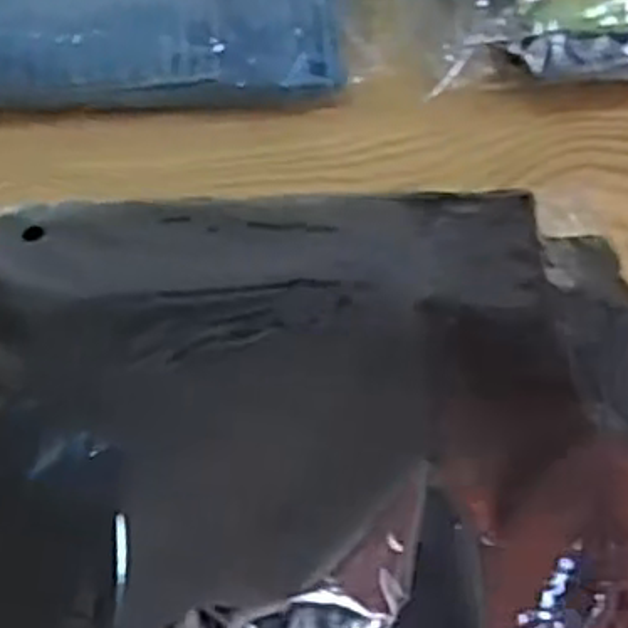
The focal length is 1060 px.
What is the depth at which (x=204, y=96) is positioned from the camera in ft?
1.588

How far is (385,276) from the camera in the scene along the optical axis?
1.130ft

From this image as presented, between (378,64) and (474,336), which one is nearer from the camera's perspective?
(474,336)

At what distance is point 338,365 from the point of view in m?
0.323

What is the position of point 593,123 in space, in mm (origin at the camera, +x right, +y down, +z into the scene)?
(125, -86, 487)

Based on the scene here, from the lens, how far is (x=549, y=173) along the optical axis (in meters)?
0.472

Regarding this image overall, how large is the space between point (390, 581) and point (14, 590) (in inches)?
4.03

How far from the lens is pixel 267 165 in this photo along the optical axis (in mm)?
476

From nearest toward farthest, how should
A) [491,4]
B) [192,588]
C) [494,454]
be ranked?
[192,588] → [494,454] → [491,4]

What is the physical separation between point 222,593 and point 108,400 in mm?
65

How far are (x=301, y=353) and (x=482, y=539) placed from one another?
7.5cm

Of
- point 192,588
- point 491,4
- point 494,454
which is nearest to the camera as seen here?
point 192,588

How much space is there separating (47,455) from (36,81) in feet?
0.772

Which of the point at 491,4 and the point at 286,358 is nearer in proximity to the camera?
the point at 286,358

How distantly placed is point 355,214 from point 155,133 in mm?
161

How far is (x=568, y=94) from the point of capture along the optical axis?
49.6 cm

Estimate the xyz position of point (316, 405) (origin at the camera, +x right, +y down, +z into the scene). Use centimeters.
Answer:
(0.1, 2.7, 31.5)

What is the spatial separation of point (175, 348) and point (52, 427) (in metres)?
0.043

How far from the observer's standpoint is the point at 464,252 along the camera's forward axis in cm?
36.5

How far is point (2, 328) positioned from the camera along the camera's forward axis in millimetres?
322

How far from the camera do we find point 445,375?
1.079 feet

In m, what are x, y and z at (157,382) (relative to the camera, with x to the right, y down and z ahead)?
(-0.046, 0.020, 0.308)

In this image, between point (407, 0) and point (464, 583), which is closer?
point (464, 583)
